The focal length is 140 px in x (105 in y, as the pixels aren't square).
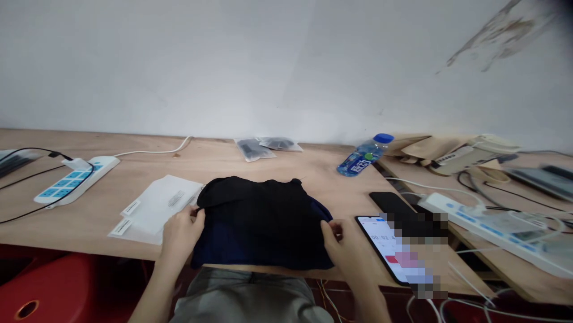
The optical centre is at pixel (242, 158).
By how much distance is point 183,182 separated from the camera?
17.80 inches

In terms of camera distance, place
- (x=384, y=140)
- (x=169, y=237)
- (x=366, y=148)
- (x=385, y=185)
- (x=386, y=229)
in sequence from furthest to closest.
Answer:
(x=385, y=185) > (x=366, y=148) > (x=384, y=140) > (x=386, y=229) > (x=169, y=237)

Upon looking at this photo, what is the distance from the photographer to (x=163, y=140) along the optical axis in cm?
68.5

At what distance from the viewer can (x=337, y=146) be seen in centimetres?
67.9

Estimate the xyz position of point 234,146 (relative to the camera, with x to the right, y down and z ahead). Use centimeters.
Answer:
(-3.7, -7.2, 64.2)

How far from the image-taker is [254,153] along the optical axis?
1.879 feet

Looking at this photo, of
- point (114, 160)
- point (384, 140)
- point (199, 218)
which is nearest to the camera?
point (199, 218)

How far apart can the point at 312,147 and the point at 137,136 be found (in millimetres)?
842

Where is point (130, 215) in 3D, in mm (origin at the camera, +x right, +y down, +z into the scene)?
(-303, 203, 385)

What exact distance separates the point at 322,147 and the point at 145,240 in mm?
759

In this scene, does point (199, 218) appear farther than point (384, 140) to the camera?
No

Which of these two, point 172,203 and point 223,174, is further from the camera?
point 223,174

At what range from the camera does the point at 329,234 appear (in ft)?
0.897

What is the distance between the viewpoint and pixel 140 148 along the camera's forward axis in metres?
0.616

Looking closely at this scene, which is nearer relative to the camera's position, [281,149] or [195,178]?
[195,178]

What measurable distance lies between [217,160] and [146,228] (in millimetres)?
332

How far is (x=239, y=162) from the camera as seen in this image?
0.549m

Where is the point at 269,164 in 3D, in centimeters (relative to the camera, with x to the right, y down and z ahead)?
(10.1, 2.9, 54.7)

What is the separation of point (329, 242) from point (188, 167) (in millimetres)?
476

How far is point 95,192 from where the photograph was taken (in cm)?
45.5

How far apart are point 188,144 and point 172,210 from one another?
0.383 meters

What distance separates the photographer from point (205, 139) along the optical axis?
0.692 m

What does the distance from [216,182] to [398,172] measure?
2.150 feet
